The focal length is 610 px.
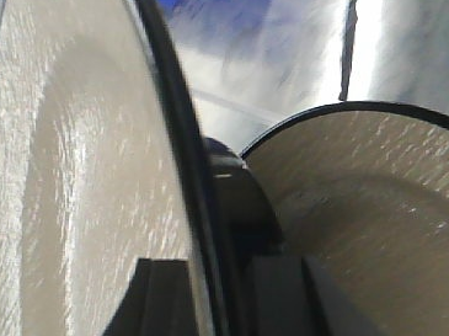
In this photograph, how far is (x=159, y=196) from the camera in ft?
0.51

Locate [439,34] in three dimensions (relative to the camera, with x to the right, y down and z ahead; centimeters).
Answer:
(13.6, -8.5, 38.4)

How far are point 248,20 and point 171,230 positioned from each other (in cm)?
47.1

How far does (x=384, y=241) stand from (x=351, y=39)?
0.24 meters

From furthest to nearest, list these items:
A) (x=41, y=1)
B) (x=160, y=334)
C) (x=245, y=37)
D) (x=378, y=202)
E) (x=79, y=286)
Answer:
(x=245, y=37) → (x=378, y=202) → (x=79, y=286) → (x=41, y=1) → (x=160, y=334)

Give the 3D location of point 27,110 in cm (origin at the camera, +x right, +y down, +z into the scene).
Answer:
(-7.3, -2.2, 22.6)

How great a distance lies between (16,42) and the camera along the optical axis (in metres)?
0.22

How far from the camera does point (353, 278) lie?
0.26 m

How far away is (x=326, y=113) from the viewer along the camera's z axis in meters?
0.25

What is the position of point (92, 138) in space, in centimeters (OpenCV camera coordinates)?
(-4.3, -1.0, 20.1)

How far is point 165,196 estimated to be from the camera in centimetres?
15.3

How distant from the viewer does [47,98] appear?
21.6 cm

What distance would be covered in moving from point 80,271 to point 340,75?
0.953 feet

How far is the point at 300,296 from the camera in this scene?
94 millimetres

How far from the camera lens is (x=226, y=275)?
0.290 ft

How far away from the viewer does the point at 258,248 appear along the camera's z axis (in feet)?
0.36

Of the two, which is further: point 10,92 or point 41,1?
point 10,92

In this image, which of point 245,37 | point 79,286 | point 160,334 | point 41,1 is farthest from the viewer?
point 245,37

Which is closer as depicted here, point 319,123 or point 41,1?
point 41,1

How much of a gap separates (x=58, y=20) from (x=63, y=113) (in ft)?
0.12

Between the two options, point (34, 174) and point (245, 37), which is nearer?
point (34, 174)

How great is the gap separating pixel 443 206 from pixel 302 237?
0.06 meters

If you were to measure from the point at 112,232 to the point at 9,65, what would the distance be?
3.33 inches
